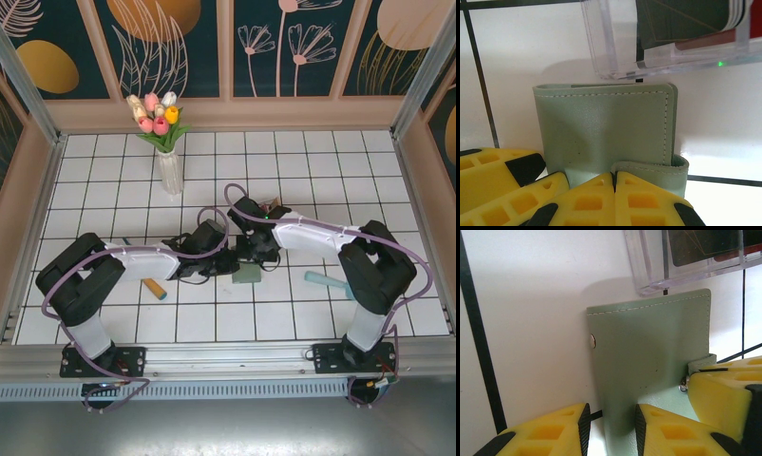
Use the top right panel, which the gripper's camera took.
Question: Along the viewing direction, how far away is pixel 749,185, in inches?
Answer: ~4.3 in.

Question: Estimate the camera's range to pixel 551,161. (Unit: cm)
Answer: ~11.1 cm.

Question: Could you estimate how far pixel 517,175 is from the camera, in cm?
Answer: ~11.2 cm.

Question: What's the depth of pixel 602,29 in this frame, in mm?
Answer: ~95 mm.

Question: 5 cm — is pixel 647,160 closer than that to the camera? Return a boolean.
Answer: False

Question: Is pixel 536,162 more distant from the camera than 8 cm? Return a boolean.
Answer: True

